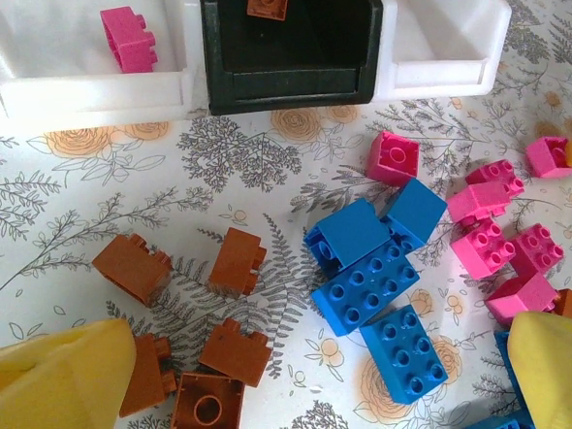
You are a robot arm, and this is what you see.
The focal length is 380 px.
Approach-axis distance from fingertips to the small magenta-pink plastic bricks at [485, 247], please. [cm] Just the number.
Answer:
15.8
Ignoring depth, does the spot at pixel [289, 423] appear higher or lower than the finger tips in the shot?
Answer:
lower
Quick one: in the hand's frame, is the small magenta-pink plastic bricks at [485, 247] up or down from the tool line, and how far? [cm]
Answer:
7.8 down
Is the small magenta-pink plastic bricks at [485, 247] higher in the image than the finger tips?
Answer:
yes
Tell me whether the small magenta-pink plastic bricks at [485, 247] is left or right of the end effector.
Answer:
right
